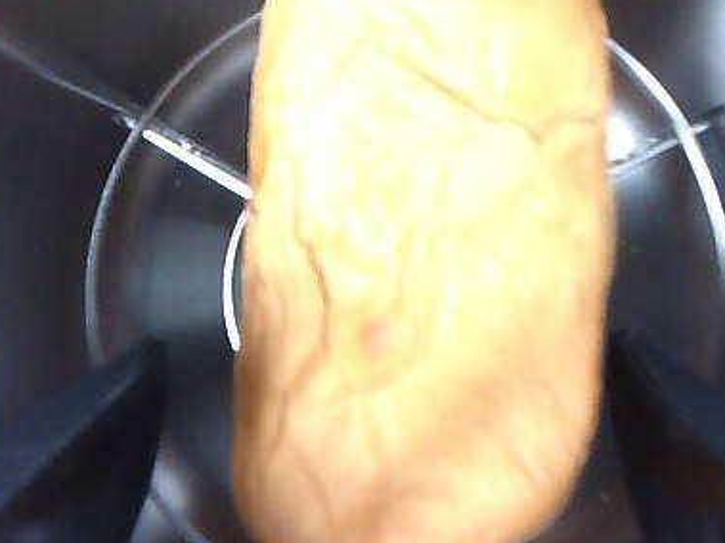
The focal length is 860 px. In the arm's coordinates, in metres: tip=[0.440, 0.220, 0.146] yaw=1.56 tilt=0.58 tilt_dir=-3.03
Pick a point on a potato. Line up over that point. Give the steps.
Potato: at (419, 228)
Where the gripper would land: (393, 364)
Gap right in the image ≈ 0.005 m
Gap up in the image ≈ 0.016 m
Image right, in the arm's axes = (cos(yaw), sin(yaw)) = (cos(1.56), sin(1.56)) = (0.011, 1.000)
Image up, in the arm's axes = (-sin(yaw), cos(yaw)) = (-1.000, 0.011)
Move = gap right × image right + gap up × image up = 0.005 × (0.011, 1.000) + 0.016 × (-1.000, 0.011) = (-0.016, 0.005) m
New position = tip + move = (0.440, 0.220) + (-0.016, 0.005) = (0.424, 0.225) m
Length of the move = √((-0.016)² + 0.005²) = 0.017 m
Lined up already (within 0.02 m)? 0.017 < 0.02, so yes
